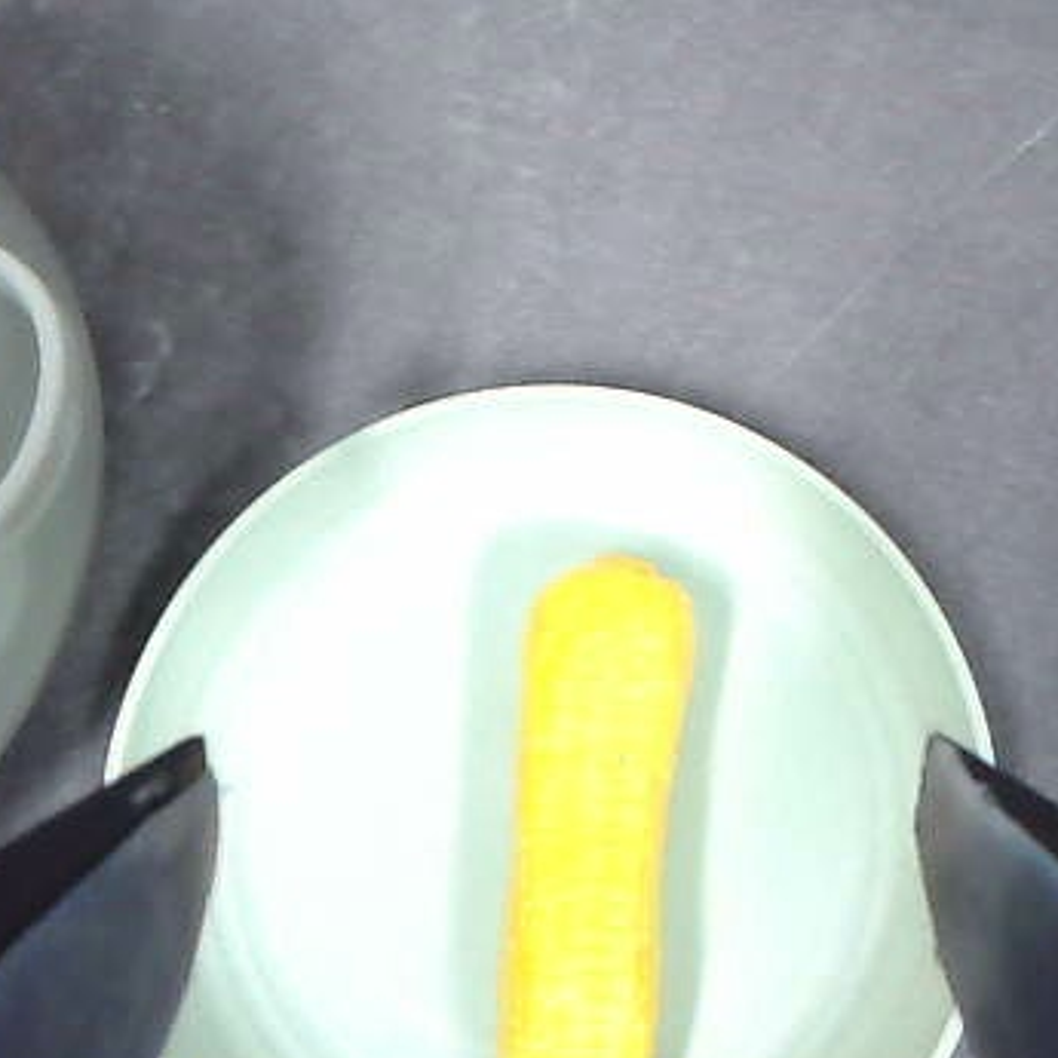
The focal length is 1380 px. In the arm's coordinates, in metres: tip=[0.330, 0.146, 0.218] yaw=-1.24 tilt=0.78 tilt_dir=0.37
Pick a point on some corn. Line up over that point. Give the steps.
Corn: at (596, 878)
Going straight down, the gripper lands at: (585, 944)
Error right in the picture ≈ 0.002 m
Error up in the picture ≈ 0.013 m
Picture right, in the arm's axes = (cos(yaw), sin(yaw)) = (cos(-1.24), sin(-1.24)) = (0.325, -0.946)
Picture up, in the arm's axes = (-sin(yaw), cos(yaw)) = (0.946, 0.325)
Move = error right · picture right + error up · picture up = 0.002 · (0.325, -0.946) + 0.013 · (0.946, 0.325) = (0.013, 0.002) m
Target = tip + move = (0.330, 0.146) + (0.013, 0.002) = (0.343, 0.148) m
Distance to move = √(0.013² + 0.002²) = 0.013 m
Already lined up (within 0.02 m)? 0.013 < 0.02, so yes
